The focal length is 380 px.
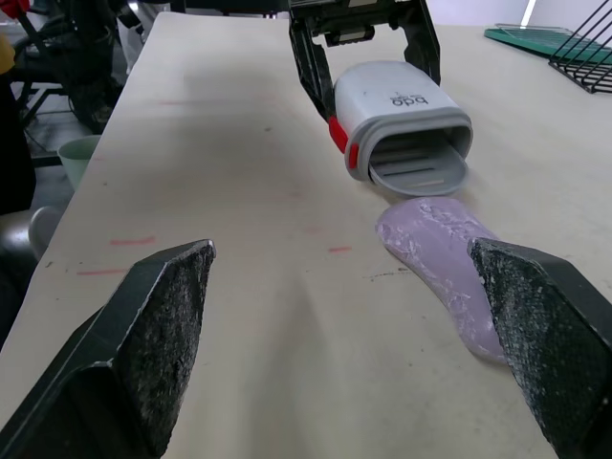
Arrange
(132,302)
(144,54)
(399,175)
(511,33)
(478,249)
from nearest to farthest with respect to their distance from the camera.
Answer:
(132,302)
(478,249)
(399,175)
(144,54)
(511,33)

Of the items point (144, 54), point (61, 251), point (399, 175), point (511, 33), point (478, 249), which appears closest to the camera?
point (478, 249)

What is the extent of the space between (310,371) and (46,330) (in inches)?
3.54

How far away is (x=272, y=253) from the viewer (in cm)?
16.6

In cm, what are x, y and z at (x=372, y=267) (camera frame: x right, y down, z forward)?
(2.9, 1.6, 16.4)

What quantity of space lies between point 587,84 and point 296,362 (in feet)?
1.732

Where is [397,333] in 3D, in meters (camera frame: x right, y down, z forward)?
(0.033, 0.037, 0.135)

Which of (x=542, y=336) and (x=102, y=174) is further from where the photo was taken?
(x=102, y=174)

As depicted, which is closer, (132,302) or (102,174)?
(132,302)

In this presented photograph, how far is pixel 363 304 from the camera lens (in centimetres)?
14.5

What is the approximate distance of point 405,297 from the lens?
0.493 ft

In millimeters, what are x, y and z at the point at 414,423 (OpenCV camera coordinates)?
(31, 56, 107)

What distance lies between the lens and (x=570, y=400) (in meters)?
0.063

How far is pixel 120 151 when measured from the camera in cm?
24.1

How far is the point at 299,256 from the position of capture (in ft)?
0.544

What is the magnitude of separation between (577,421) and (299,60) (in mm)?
215

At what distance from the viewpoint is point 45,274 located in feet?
0.479

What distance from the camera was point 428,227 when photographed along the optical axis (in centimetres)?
17.5

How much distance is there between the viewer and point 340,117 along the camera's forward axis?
215 mm

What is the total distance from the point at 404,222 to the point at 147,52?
42.3 centimetres

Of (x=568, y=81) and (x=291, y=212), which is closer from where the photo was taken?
(x=291, y=212)

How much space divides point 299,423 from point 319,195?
0.131 meters

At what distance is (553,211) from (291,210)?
0.534ft
